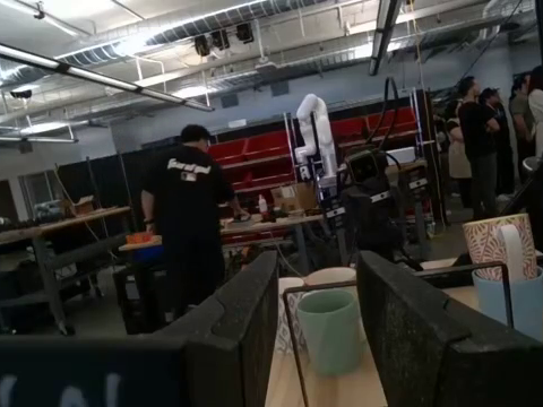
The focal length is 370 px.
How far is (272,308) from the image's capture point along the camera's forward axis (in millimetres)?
87

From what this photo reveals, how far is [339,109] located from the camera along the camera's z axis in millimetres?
4730

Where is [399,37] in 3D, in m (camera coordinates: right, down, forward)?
(1.625, -2.097, 4.547)

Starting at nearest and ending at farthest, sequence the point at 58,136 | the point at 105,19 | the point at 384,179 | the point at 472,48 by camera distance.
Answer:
the point at 384,179
the point at 105,19
the point at 472,48
the point at 58,136

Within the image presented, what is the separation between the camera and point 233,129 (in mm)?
4907

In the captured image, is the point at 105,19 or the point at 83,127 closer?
the point at 105,19

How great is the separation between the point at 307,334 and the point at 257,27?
4406mm

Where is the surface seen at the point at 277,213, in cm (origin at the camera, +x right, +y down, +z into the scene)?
(5.9, 8.5, 326.0)

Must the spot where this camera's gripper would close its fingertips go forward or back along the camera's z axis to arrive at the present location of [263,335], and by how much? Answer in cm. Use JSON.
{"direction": "back", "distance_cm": 3.2}

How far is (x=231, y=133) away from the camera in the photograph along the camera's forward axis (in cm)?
476.7

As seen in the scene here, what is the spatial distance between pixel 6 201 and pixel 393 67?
5.280 meters

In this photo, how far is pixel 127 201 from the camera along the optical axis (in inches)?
188.12

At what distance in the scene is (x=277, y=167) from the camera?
4.158 m

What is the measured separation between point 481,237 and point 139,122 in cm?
517.5

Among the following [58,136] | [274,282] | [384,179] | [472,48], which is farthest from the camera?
[58,136]

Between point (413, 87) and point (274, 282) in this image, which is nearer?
point (274, 282)

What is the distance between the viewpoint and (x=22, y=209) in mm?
4950

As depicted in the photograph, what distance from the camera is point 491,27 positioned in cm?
436.8

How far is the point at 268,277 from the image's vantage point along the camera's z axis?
0.281ft

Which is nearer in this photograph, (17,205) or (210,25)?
(210,25)

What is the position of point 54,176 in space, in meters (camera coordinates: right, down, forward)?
(-2.866, -0.352, 4.986)

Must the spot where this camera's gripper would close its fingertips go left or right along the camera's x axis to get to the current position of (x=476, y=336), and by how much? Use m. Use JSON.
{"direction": "right", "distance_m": 0.017}

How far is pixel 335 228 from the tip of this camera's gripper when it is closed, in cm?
51.6

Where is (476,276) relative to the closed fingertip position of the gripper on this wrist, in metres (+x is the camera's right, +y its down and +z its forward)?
(0.275, 0.083, 0.392)

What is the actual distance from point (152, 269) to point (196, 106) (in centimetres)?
261.4

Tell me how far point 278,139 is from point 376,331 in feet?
14.864

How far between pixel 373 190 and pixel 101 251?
386.7cm
